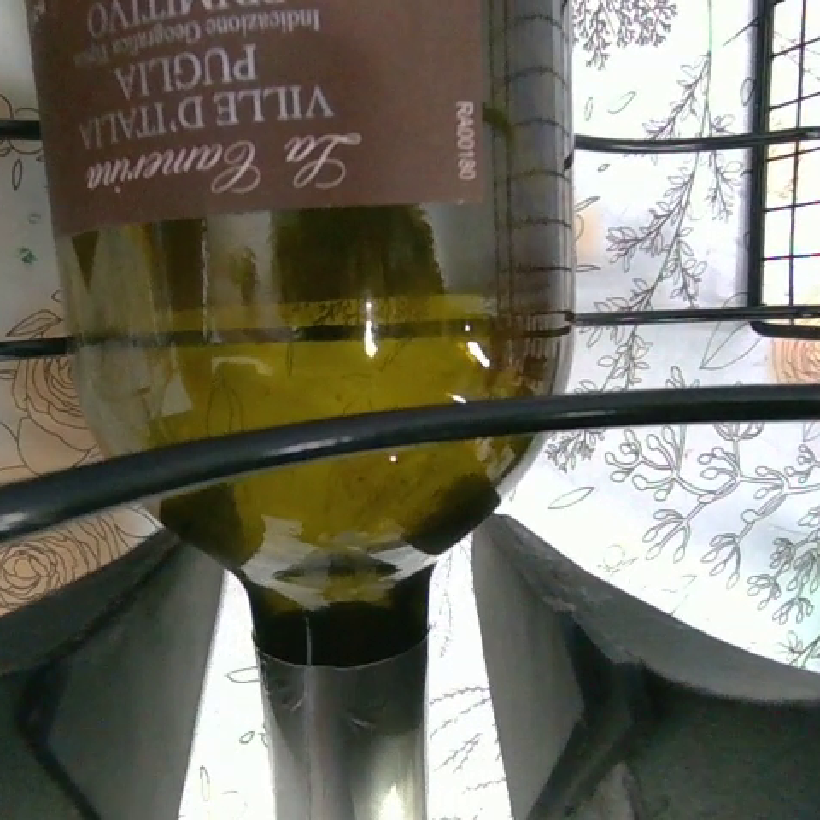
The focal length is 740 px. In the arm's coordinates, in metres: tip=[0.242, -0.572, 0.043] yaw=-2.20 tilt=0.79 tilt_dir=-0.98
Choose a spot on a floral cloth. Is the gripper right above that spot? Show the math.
Floral cloth: pixel (692, 463)
Spot straight below the gripper: (349, 510)
Offset right in the image ≈ 0.107 m
Offset up in the image ≈ -0.003 m
Image right, in the arm's axes = (cos(yaw), sin(yaw)) = (cos(-2.20), sin(-2.20)) = (-0.589, -0.808)
Image up, in the arm's axes = (-sin(yaw), cos(yaw)) = (0.808, -0.589)
Move = offset right × image right + offset up × image up = 0.107 × (-0.589, -0.808) + (-0.003) × (0.808, -0.589) = (-0.065, -0.085) m
New position = tip + move = (0.242, -0.572) + (-0.065, -0.085) = (0.177, -0.657) m
Distance to move = √((-0.065)² + (-0.085)²) = 0.107 m
Lined up (within 0.02 m)? 0.107 ≥ 0.02, so no
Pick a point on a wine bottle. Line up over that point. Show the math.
Wine bottle: pixel (308, 342)
Spot straight below the gripper: (349, 510)
Offset right in the image ≈ -0.025 m
Offset up in the image ≈ 0.036 m
Image right, in the arm's axes = (cos(yaw), sin(yaw)) = (cos(-2.20), sin(-2.20)) = (-0.589, -0.808)
Image up, in the arm's axes = (-sin(yaw), cos(yaw)) = (0.808, -0.589)
Move = offset right × image right + offset up × image up = -0.025 × (-0.589, -0.808) + 0.036 × (0.808, -0.589) = (0.044, -0.001) m
New position = tip + move = (0.242, -0.572) + (0.044, -0.001) = (0.286, -0.573) m
Distance to move = √(0.044² + (-0.001)²) = 0.044 m
Lined up before the move (within 0.02 m)? 0.044 ≥ 0.02, so no
